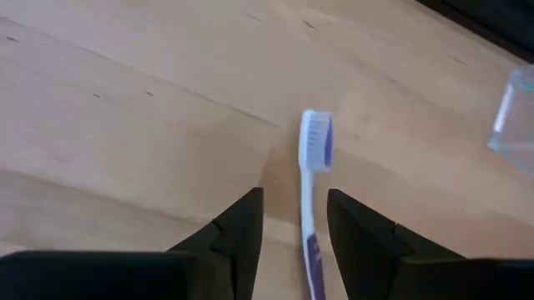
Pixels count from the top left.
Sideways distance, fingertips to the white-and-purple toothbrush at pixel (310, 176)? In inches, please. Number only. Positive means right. +0.5
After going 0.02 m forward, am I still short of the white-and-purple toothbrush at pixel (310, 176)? yes
